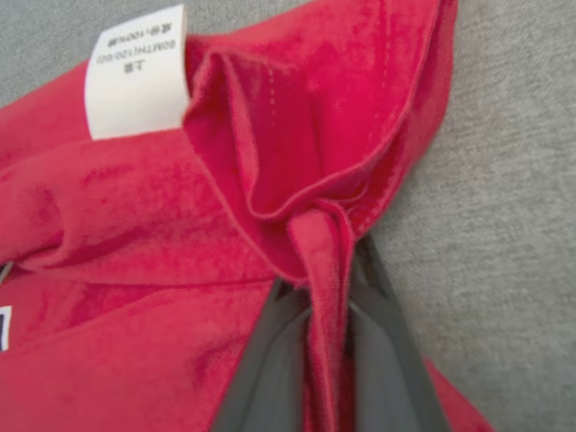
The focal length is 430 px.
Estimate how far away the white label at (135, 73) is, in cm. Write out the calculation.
Actual span ≈ 2.9 cm
Edges: (134, 19), (138, 134)
Apparent span = √((138 - 134)² + (134 - 19)²) = 115 px
Distance = focal length × actual span / apparent span = 430 × 2.9 / 115 = 10.8 cm
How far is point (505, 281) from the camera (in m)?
0.083
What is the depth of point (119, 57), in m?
0.102
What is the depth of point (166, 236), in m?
0.105
